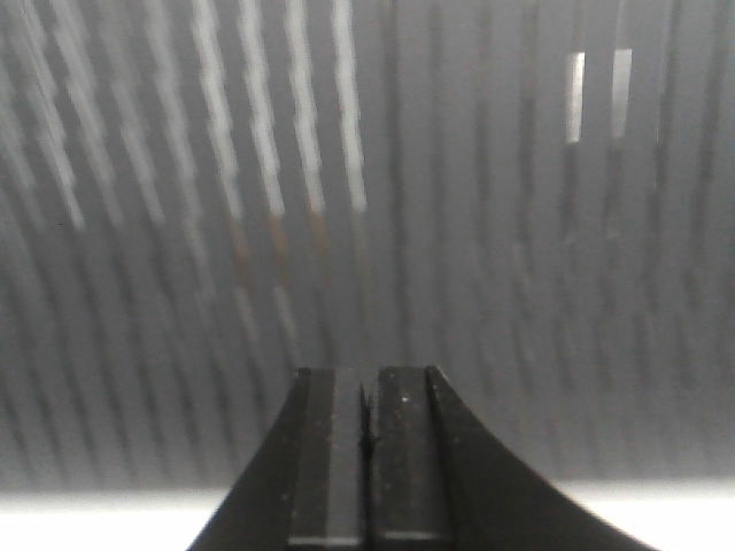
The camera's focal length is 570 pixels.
pixel (x=583, y=247) observed depth	0.228 m
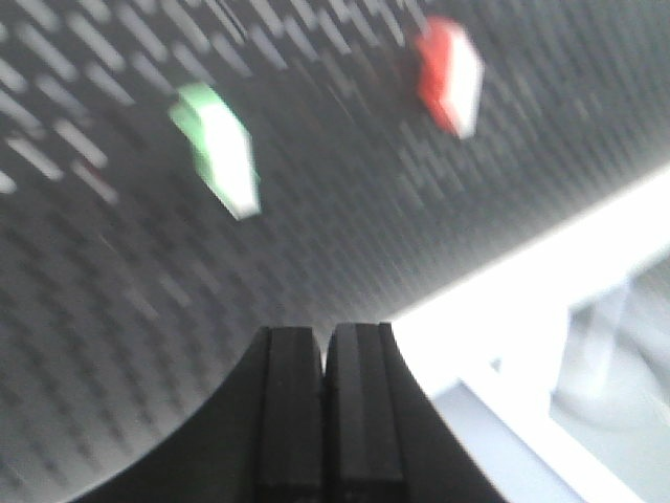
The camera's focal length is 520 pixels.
pixel (x=352, y=460) observed depth	0.069 m
